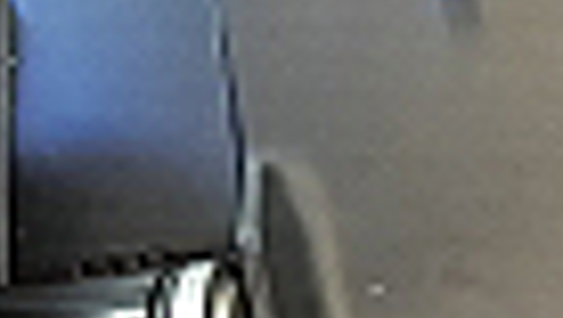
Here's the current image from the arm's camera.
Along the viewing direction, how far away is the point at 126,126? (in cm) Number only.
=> 49
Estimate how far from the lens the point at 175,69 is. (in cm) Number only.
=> 48
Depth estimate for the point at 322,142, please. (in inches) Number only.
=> 17
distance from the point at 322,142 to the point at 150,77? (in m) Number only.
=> 0.14
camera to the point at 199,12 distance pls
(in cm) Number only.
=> 48
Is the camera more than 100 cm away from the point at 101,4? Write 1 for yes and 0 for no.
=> 0
